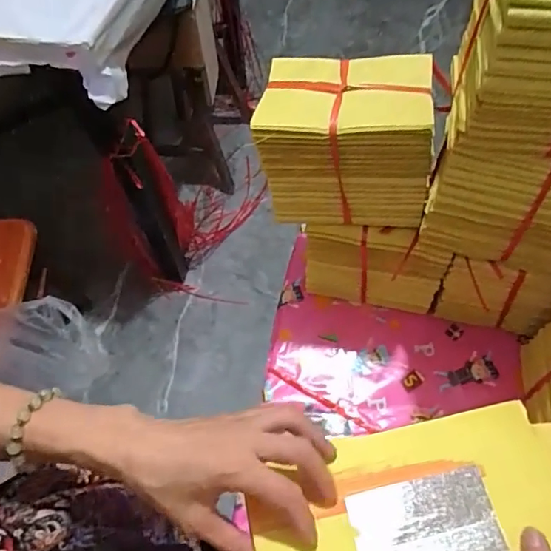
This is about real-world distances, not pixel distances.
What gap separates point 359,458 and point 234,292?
1165mm

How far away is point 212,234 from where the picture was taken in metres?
1.67

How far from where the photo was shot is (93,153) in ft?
5.29

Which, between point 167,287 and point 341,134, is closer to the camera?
point 341,134

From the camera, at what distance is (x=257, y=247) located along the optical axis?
5.402ft

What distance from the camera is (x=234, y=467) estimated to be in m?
0.34

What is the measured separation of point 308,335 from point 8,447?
38.7 cm

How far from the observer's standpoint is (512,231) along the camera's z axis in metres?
0.49

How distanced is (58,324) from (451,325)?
0.76 meters

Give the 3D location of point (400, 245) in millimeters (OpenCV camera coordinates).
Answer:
(134, -33, 552)

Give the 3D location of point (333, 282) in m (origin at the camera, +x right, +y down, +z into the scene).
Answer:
(0.075, 0.009, 0.659)

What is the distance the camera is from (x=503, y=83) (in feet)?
1.19

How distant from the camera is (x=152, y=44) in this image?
126.7 centimetres

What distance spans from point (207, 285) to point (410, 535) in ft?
4.09

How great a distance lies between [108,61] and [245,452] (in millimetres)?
864

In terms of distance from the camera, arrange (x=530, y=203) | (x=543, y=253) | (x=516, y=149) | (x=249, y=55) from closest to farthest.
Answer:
(x=516, y=149), (x=530, y=203), (x=543, y=253), (x=249, y=55)

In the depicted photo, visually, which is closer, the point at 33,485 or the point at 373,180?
the point at 33,485

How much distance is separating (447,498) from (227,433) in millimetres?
167

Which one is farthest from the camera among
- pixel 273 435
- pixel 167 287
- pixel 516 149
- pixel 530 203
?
pixel 167 287

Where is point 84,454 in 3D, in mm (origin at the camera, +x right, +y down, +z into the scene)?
(-126, 118, 351)

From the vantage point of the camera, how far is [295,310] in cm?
68.6

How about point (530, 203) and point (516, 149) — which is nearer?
point (516, 149)

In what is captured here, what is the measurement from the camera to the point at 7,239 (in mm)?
1223
